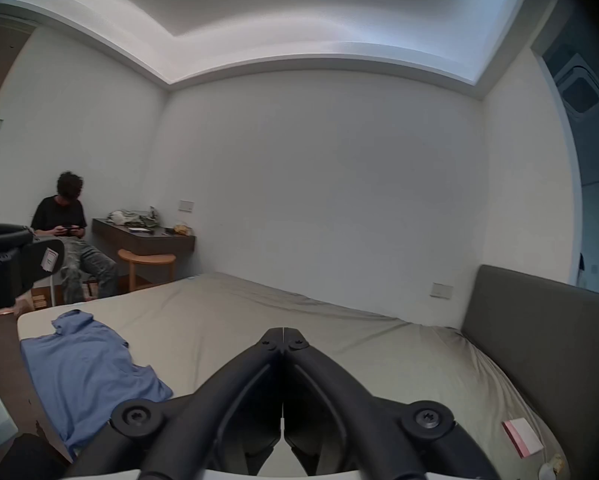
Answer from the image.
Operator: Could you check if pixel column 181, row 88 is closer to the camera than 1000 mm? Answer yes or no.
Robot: no
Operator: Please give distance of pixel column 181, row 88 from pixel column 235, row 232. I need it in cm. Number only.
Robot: 187.8
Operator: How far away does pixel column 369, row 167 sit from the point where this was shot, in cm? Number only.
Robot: 137.6
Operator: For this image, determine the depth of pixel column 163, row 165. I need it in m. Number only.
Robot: 1.828
